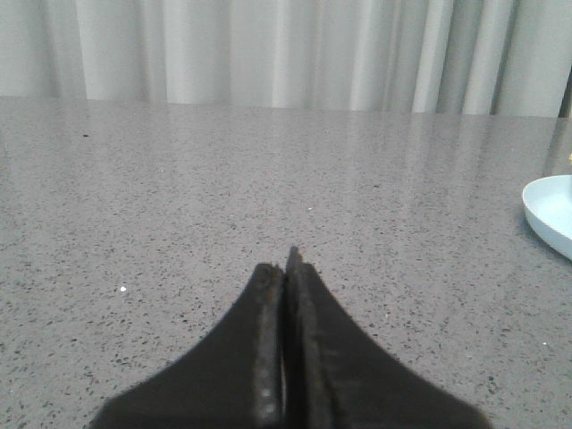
> What's the depth to the spot at pixel <93, 54>? (Unit: centimetres) Just the number.
68.7
> distance camera the spot at pixel <202, 56>
(Unit: centimetres) Just the number.
70.0
> How far does the camera sit from the spot at pixel <410, 55>? (Unit: centimetres) Just the number.
71.4
> Is distance camera to the spot at pixel <257, 339> smaller than 20 centimeters? Write 1 for yes and 0 for no.
1
> What depth would a depth sensor at the camera report for the spot at pixel <475, 212>? (Unit: centimetres) Just the number.
37.1
> Which is closer: the spot at pixel <334, 168>, the spot at pixel <1, 203>?
spot at pixel <1, 203>
